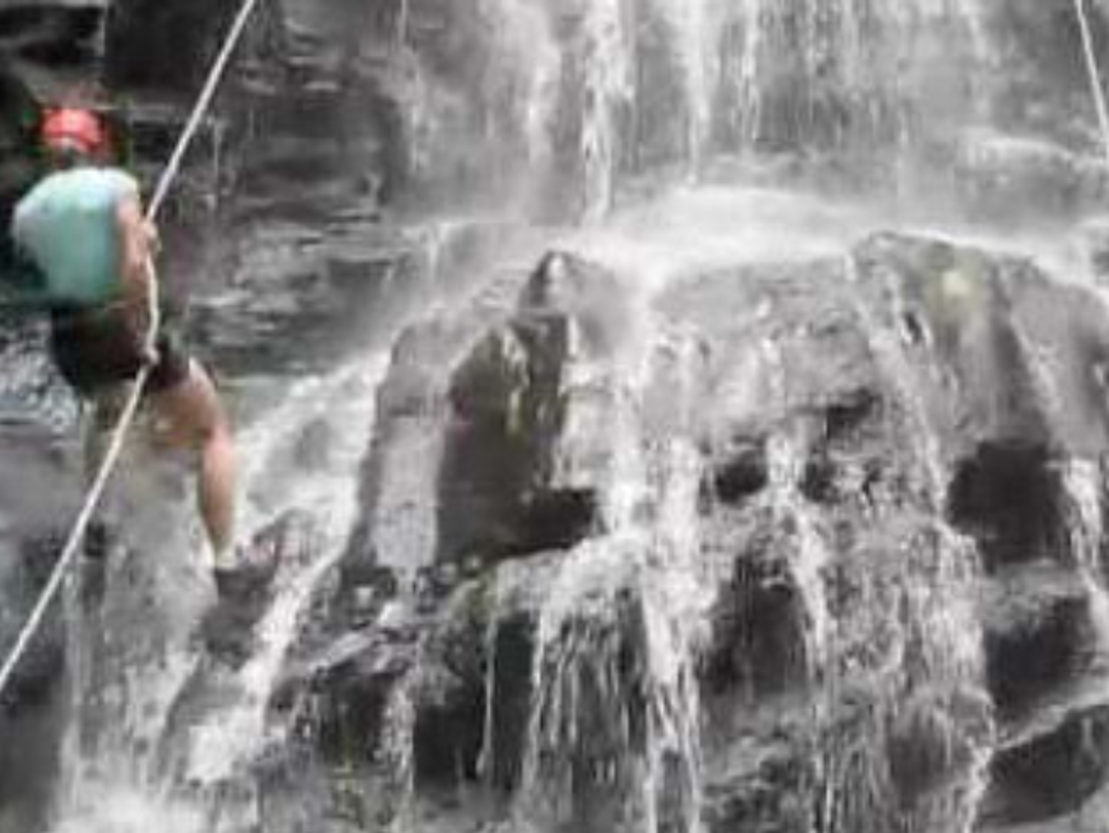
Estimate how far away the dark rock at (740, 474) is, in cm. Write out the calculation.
Edges: (741, 450), (741, 498)
Real span ~ 17.5 cm
Apparent span = 498 - 450 = 48 px
Focal length ~ 2810 px
Distance = focal length * real span / apparent span = 2810 * 17.5 / 48 = 1024.5 cm
